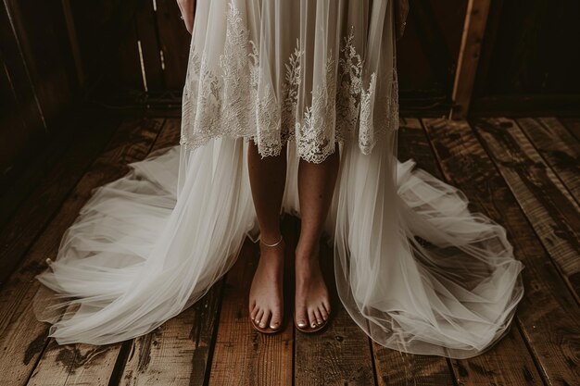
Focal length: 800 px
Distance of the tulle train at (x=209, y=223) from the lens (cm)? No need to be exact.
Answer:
Somewhere near 224 centimetres.
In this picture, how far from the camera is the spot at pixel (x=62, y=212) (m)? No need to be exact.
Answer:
Somewhere near 2.64 metres.
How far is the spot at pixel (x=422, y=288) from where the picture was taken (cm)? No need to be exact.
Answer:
I'd say 223 centimetres.
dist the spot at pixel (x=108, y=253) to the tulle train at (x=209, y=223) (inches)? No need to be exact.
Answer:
Somewhere around 14 inches.
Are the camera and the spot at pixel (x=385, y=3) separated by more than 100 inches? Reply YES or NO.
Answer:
NO
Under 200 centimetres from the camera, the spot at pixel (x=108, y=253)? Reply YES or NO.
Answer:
NO
